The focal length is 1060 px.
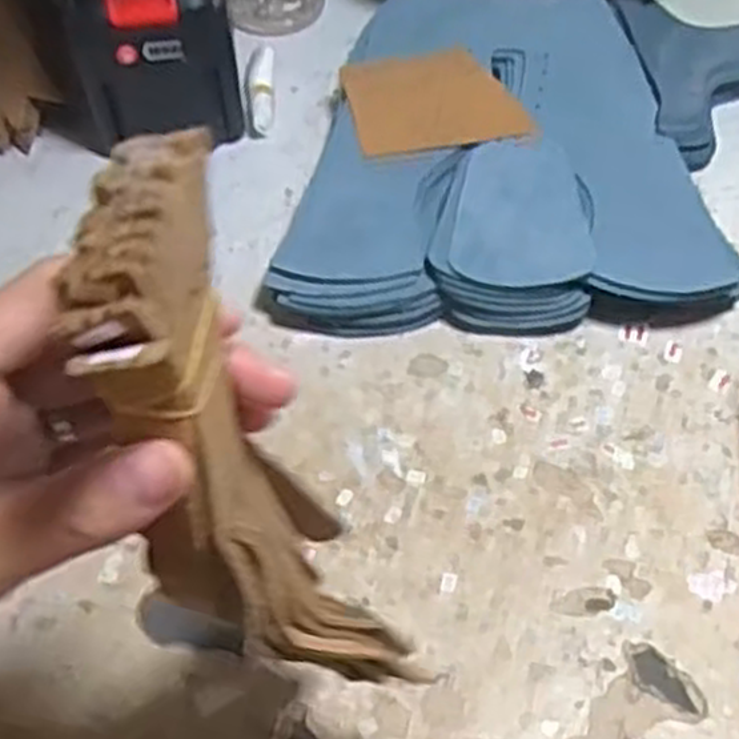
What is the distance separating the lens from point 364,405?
1.517 ft

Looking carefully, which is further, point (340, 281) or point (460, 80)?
point (460, 80)

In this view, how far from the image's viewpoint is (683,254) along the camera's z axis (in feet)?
1.529

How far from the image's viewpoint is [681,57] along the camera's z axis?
547 mm

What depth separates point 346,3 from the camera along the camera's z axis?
0.635m

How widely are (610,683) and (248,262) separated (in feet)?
0.840

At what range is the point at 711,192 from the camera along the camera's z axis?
527 millimetres

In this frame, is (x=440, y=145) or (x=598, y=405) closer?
(x=598, y=405)

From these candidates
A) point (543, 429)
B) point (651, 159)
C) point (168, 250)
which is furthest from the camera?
point (651, 159)

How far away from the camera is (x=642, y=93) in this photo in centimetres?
52.9

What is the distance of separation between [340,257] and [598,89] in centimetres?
17.2

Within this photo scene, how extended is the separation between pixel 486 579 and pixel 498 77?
0.901 ft

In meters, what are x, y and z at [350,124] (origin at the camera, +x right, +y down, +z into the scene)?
(-0.009, -0.124, 0.535)

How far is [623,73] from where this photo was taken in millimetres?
541

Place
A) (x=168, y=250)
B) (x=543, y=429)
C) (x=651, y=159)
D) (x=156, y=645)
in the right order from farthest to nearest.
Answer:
1. (x=651, y=159)
2. (x=543, y=429)
3. (x=156, y=645)
4. (x=168, y=250)

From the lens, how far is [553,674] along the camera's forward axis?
0.388 m

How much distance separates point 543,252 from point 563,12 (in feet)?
0.600

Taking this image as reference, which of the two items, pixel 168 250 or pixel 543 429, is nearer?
pixel 168 250

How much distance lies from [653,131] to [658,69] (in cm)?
4.7

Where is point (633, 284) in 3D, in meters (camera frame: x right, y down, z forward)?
(0.116, -0.037, 0.461)

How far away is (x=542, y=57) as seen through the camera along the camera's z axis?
55.5cm

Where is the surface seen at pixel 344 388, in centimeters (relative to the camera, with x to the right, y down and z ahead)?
(-1.1, 0.8, 46.6)

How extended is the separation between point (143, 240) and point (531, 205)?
0.317 m
